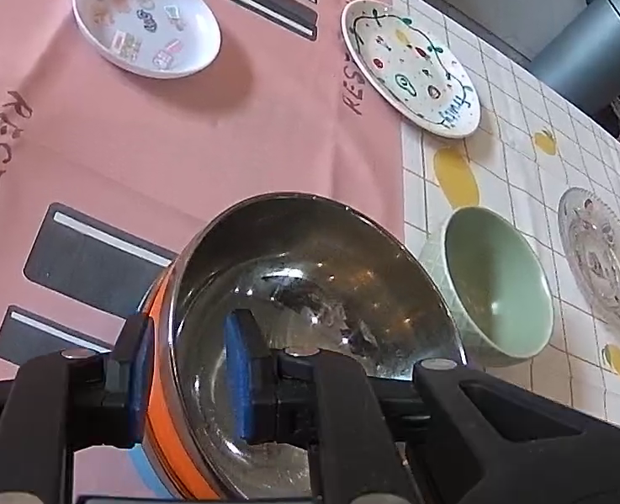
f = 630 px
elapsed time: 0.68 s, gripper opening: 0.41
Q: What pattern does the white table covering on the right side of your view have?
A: It has a grid of thin lines with yellow fruit-like prints.
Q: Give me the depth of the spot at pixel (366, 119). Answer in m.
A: Around 0.433 m.
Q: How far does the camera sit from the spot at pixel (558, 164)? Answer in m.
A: Around 0.577 m.
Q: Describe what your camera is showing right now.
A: Your black gripper with blue pads is at a shiny metal bowl on a table with pink and checked coverings, with a green cup or bowl and several decorated plates around it.
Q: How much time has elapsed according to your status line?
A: 0.68 s
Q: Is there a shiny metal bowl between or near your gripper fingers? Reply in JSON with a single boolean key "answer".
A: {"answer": true}
